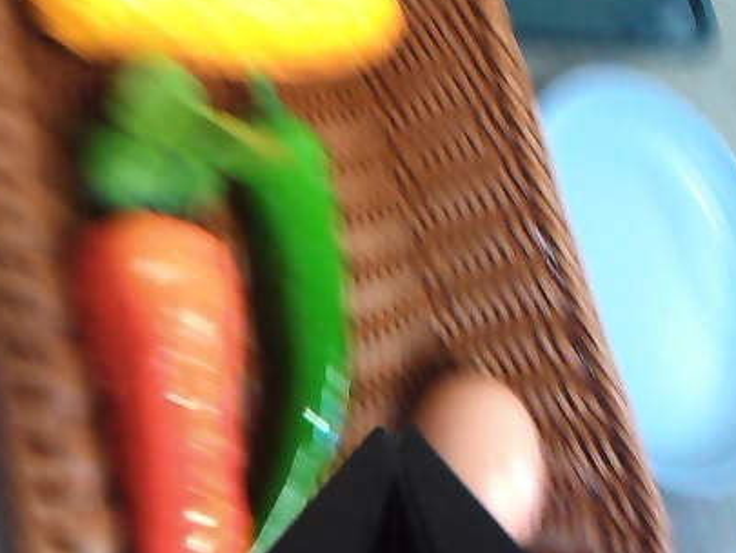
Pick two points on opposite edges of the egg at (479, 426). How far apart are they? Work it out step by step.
Physical span: about 5.3 cm
Edges: (440, 381), (543, 501)
Span in the image = sqrt((543 - 440)^2 + (501 - 381)^2) = 158 px
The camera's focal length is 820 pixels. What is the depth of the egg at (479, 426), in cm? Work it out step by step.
Distance from the camera = focal length * physical span / span in the image = 820 * 5.3 / 158 = 27.5 cm
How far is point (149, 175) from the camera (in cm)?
23.0
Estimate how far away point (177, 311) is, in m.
0.224
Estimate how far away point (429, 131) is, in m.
0.324
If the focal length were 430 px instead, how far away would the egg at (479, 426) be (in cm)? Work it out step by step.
Distance from the camera = focal length * physical span / span in the image = 430 * 5.3 / 158 = 14.4 cm
